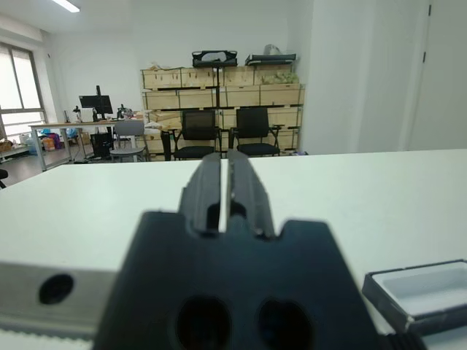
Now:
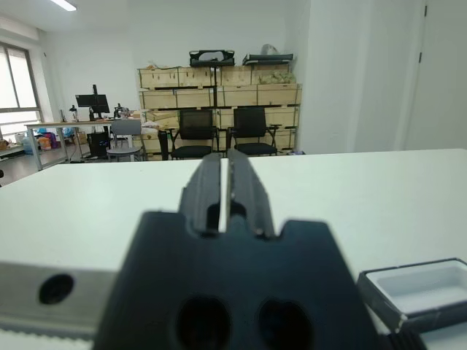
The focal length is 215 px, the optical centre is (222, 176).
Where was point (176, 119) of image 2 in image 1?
[178, 120]
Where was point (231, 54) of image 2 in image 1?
[234, 54]
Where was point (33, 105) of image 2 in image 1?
[37, 106]
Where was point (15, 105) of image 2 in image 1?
[20, 106]
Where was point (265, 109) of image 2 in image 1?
[268, 110]
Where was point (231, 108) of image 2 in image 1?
[234, 108]
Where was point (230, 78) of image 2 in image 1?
[233, 78]
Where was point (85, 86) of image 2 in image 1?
[89, 87]
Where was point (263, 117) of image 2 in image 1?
[266, 118]
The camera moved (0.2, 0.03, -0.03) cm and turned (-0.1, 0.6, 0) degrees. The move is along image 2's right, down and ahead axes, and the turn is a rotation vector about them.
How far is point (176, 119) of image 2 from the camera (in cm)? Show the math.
In image 1: (178, 120)
Lens distortion: small
With the camera's turn undone = (178, 120) rotated by (0.1, -0.6, 0) degrees = (176, 119)
Parallax in x = 176 - 176 = 0 px, too small to triangulate
Depth by eye ~ 298.3 cm
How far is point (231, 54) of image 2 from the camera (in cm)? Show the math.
In image 1: (234, 54)
Lens distortion: small
With the camera's turn undone = (234, 54) rotated by (0.1, -0.6, 0) degrees = (232, 54)
Parallax in x = 232 - 231 = 1 px, too small to triangulate
Depth by eye ~ 272.2 cm
